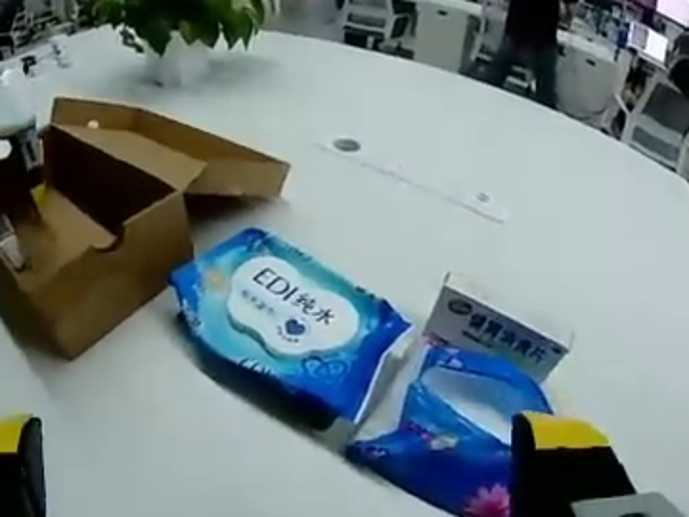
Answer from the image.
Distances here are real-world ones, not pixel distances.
Could you work out the distance between the point at x=110, y=104 and the point at x=232, y=280? 15 inches.
is the point at x=533, y=435 nearer to camera compared to the point at x=232, y=280 Yes.
how far away is the point at x=286, y=370 from the camera in this shot 10 inches.
Is the point at x=110, y=104 in excess of 37 inches from the lens? No.
Depth of the point at x=60, y=427 from the viewer? 9 inches.
Work out how far the point at x=469, y=347 is from the point at x=60, y=427. 13 inches.
